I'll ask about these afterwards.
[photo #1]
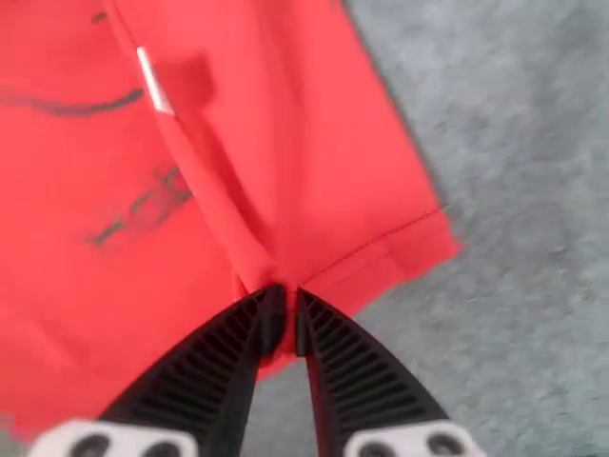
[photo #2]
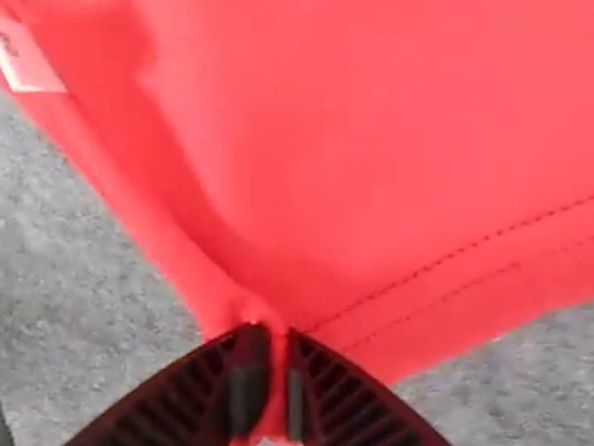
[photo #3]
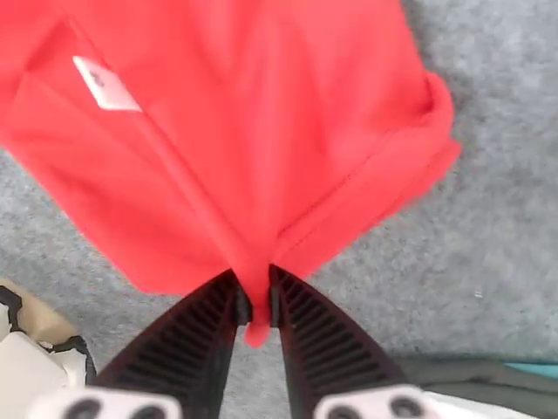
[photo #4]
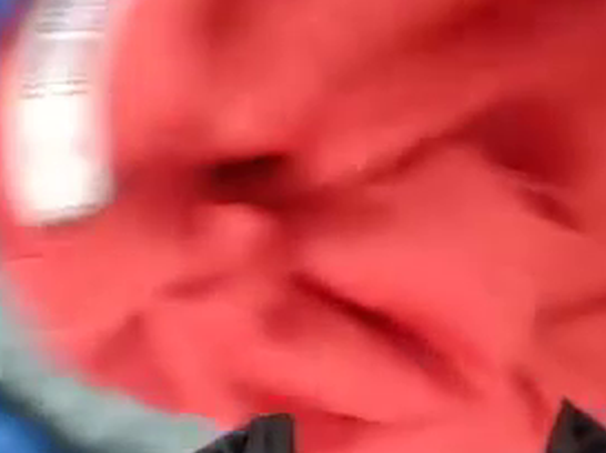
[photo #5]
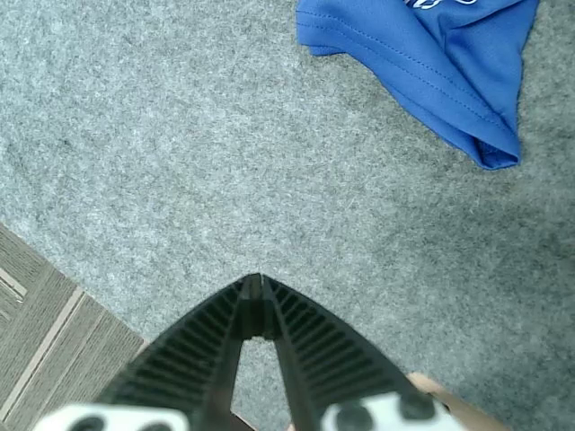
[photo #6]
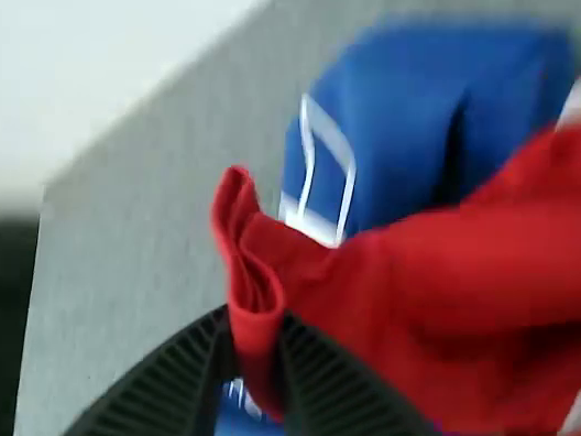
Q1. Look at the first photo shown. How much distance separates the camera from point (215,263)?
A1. 168 mm

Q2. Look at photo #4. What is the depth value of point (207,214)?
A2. 214 mm

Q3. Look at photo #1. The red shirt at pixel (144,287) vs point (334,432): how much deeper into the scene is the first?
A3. 88 mm

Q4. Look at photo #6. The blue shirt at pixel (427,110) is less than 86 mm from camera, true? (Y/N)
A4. N

